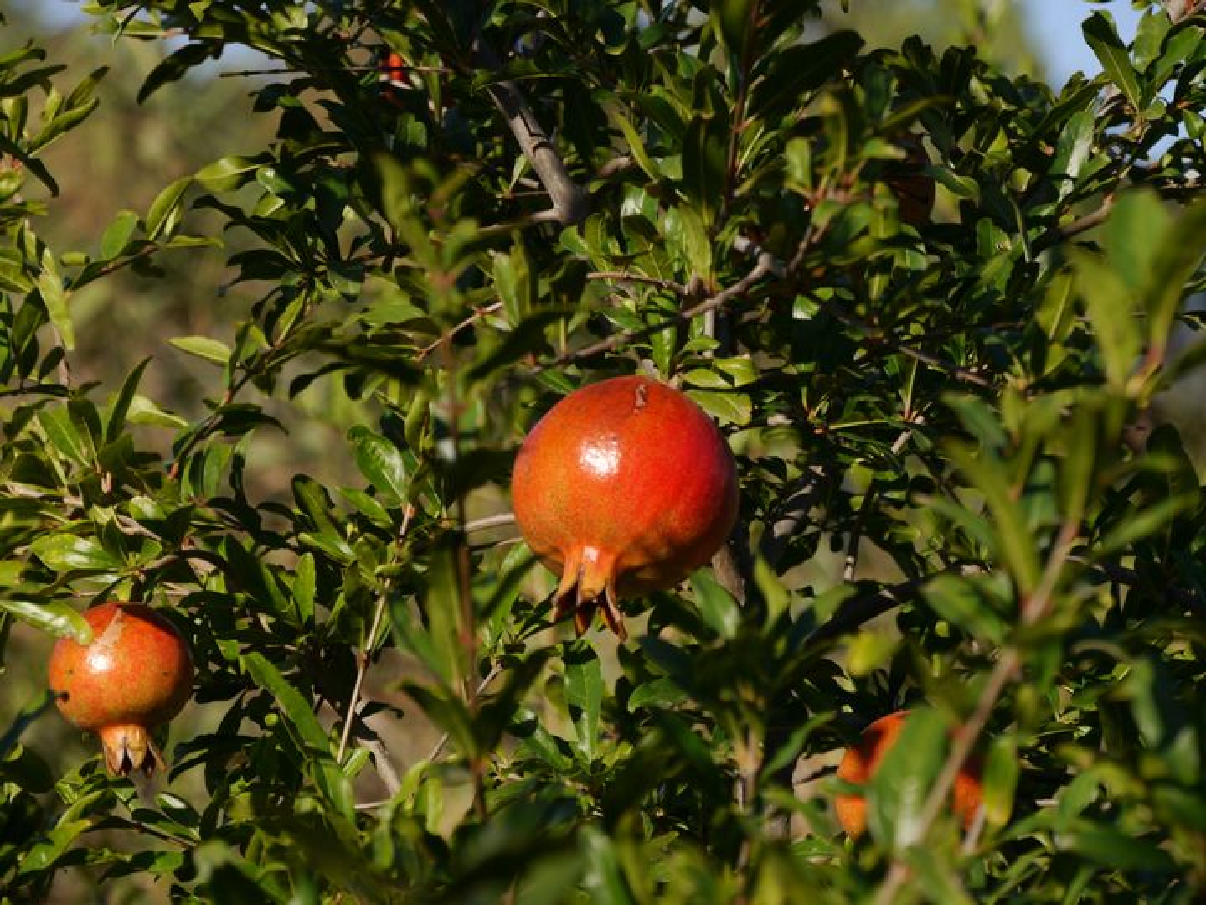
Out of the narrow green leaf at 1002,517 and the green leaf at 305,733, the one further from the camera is the green leaf.
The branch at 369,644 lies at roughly 89.6 cm from the camera.
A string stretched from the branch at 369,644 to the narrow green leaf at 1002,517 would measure 38.0 cm.
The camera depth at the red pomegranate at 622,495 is 72.9 cm.
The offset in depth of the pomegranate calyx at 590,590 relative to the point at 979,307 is -11.4 cm.
